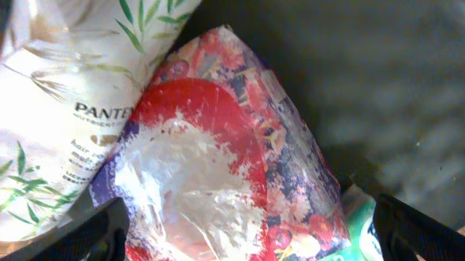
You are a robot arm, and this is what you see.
Does the packet at pixel column 95, row 25 lie left or right of the jaws?
It's left for the packet at pixel column 95, row 25.

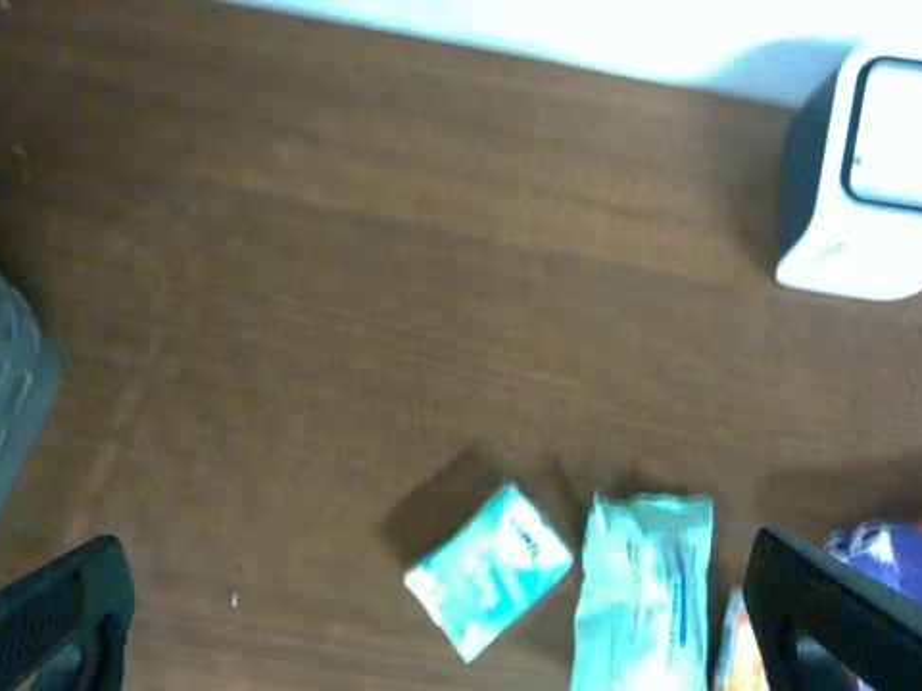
Does the packet at pixel column 494, row 569 lie left or right of the jaws?
It's right for the packet at pixel column 494, row 569.

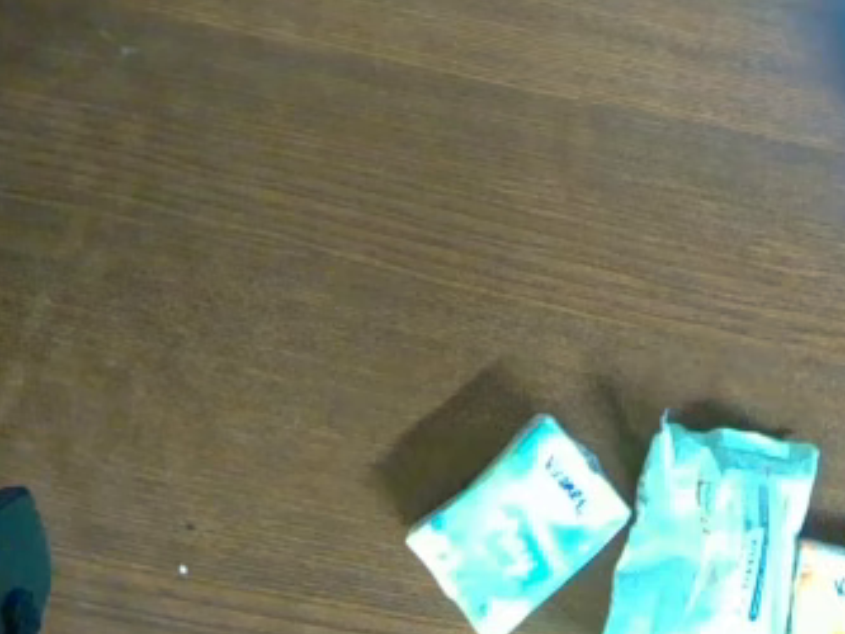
Does the packet at pixel column 511, row 538 lie left or right of the jaws?
It's right for the packet at pixel column 511, row 538.

